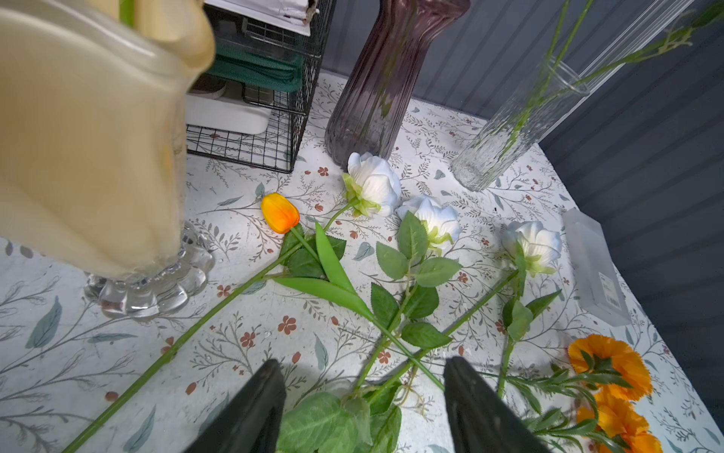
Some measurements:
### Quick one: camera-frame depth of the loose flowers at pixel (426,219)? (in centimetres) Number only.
32.8

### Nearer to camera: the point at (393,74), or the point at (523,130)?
point at (393,74)

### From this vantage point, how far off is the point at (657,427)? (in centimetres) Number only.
35.0

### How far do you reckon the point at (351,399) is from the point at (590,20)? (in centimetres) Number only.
77.3

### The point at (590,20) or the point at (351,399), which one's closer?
point at (351,399)

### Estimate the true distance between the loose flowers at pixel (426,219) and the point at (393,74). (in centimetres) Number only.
16.5

